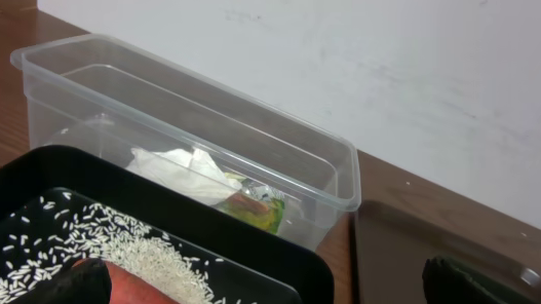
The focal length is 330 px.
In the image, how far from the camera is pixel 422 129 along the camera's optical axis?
58.7cm

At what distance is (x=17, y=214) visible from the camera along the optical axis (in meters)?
0.26

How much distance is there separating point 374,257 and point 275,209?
5.97 inches

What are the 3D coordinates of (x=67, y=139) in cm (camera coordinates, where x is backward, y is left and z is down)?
(-31.1, 19.2, -1.2)

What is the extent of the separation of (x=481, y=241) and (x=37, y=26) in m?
0.81

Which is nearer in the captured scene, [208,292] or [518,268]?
[208,292]

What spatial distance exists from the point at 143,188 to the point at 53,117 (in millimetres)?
106

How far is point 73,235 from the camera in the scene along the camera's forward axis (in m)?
0.27

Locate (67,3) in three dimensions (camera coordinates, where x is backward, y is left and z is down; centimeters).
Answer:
(-60.7, 37.3, -27.3)

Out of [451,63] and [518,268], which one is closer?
[518,268]

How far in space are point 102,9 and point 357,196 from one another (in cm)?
57.2

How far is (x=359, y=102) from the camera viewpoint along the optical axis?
58.5 cm

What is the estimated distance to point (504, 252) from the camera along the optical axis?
19.80 inches

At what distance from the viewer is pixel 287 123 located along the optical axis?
0.38 meters

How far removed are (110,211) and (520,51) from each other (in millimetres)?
609

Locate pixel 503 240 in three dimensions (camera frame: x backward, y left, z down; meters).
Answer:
(-0.533, -0.376, 0.143)

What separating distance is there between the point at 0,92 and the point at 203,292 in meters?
0.34

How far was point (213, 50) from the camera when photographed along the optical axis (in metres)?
0.59

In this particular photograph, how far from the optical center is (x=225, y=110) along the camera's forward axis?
1.305 feet

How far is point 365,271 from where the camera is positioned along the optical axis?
354 millimetres

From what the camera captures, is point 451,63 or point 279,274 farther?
point 451,63

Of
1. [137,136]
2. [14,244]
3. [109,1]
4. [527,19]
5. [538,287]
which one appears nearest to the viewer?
[14,244]

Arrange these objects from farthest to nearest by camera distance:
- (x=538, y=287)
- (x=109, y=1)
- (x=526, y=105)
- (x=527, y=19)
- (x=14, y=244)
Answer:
(x=109, y=1), (x=526, y=105), (x=527, y=19), (x=538, y=287), (x=14, y=244)
